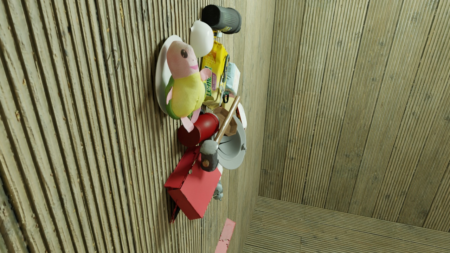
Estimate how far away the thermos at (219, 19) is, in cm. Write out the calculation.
Edge pixels: (201, 15), (241, 23)
Physical span across the line of sight ≈ 14.4 cm
Span in pixels = √((241 − 201)² + (23 − 15)²) = 41 px
Focal length ≈ 320 px
Depth = focal length × physical span / span in pixels = 320 × 14.4 / 41 = 112.4 cm
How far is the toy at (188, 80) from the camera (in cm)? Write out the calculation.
Edge pixels: (190, 45), (187, 131)
Physical span across the line of sight ≈ 22.2 cm
Span in pixels = √((190 − 187)² + (131 − 45)²) = 86 px
Depth = focal length × physical span / span in pixels = 320 × 22.2 / 86 = 82.6 cm
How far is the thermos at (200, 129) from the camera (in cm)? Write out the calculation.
Edge pixels: (178, 141), (218, 118)
Physical span across the line of sight ≈ 15.1 cm
Span in pixels = √((218 − 178)² + (141 − 118)²) = 46 px
Depth = focal length × physical span / span in pixels = 320 × 15.1 / 46 = 105.0 cm
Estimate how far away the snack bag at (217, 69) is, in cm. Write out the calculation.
Edge pixels: (218, 42), (209, 108)
Physical span across the line of sight ≈ 24.2 cm
Span in pixels = √((218 − 209)² + (108 − 42)²) = 67 px
Depth = focal length × physical span / span in pixels = 320 × 24.2 / 67 = 115.6 cm
